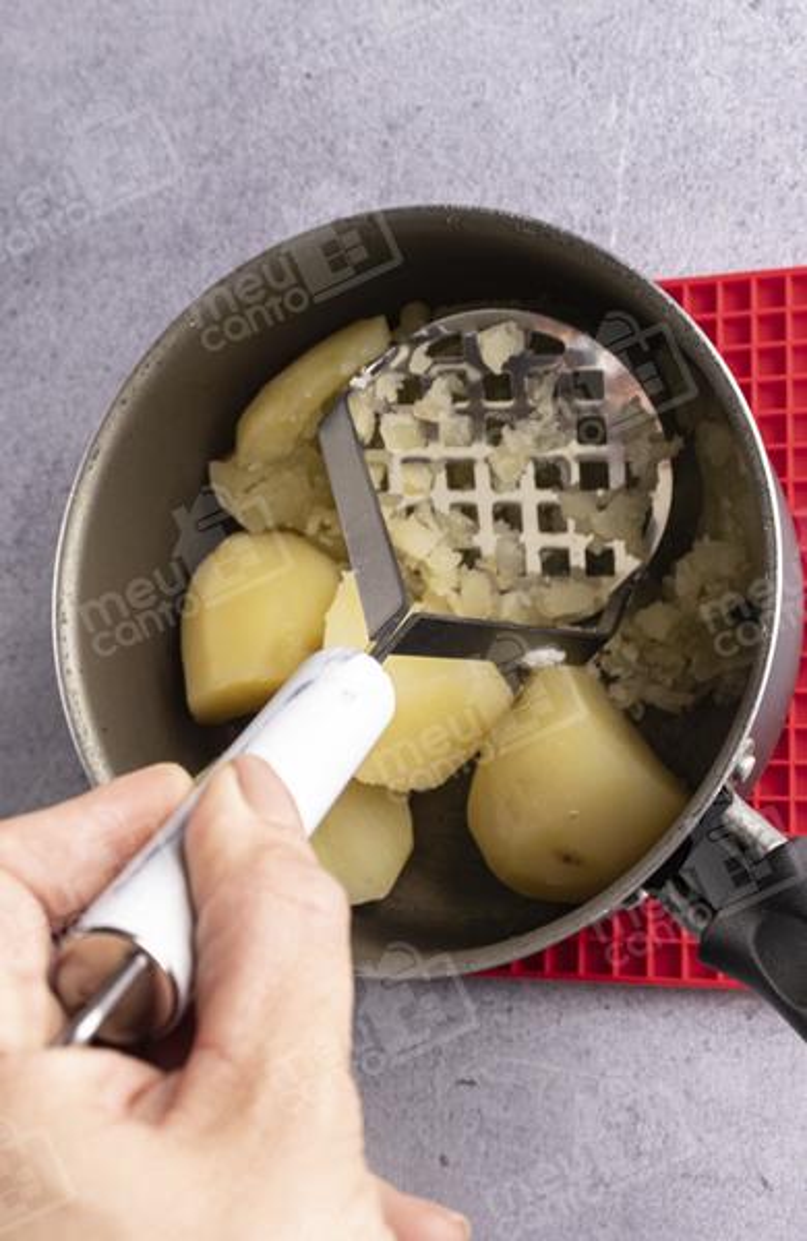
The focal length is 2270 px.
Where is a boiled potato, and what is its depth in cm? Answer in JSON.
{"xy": [568, 791], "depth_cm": 57.4}
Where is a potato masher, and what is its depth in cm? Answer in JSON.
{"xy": [476, 491], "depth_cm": 59.5}
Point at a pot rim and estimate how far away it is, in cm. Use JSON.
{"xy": [772, 565], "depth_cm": 52.4}
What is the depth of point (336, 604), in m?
0.59
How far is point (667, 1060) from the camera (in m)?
0.62
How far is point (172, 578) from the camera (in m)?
0.62
